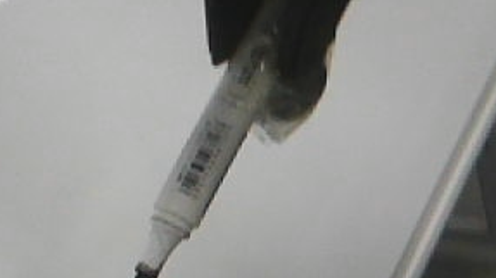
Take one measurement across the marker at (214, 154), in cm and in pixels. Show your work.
Physical span ≈ 1.4 cm
Edge pixels: (187, 140), (230, 162)
Span in the image = √((230 - 187)² + (162 - 140)²) = 48 px
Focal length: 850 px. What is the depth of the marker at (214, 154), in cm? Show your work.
Distance = focal length · physical span / span in the image = 850 · 1.4 / 48 = 24.8 cm
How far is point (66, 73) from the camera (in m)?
0.421
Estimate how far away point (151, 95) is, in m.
0.440
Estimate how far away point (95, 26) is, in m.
0.433
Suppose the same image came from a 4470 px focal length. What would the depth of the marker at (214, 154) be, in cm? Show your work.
Distance = focal length · physical span / span in the image = 4470 · 1.4 / 48 = 130.4 cm
